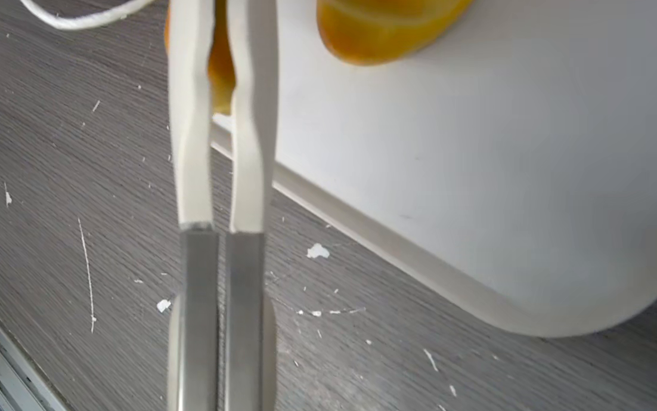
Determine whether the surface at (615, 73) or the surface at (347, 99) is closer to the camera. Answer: surface at (615, 73)
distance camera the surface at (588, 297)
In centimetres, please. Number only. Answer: 16.6
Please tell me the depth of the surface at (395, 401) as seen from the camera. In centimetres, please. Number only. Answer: 18.6
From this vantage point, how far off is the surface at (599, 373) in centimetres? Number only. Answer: 16.6
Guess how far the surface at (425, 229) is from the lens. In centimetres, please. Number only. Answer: 18.4
